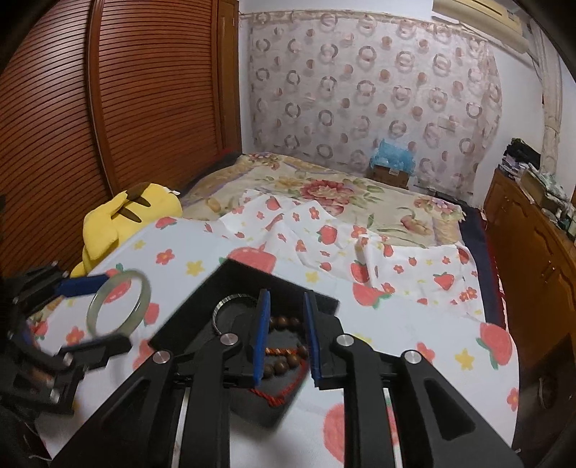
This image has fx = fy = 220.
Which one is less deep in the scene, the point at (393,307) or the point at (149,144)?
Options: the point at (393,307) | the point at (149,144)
the point at (393,307)
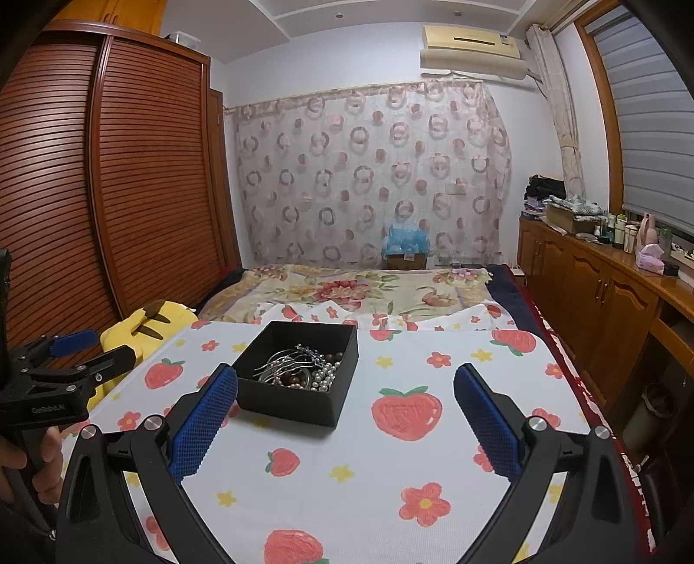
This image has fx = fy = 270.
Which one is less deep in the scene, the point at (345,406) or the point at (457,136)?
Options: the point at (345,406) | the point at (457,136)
the point at (345,406)
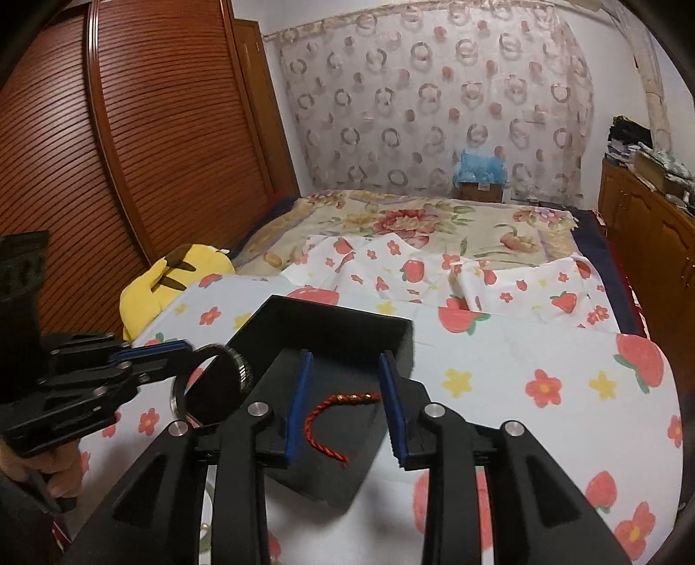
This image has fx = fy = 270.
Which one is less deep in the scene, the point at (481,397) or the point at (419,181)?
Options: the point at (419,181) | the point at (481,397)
the point at (481,397)
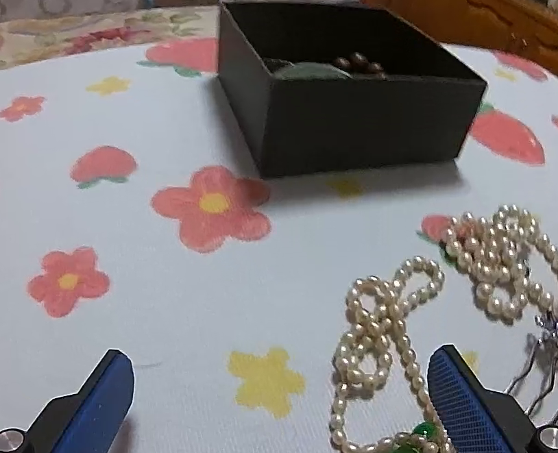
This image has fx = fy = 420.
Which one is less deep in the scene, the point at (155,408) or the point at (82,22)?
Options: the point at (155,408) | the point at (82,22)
the point at (155,408)
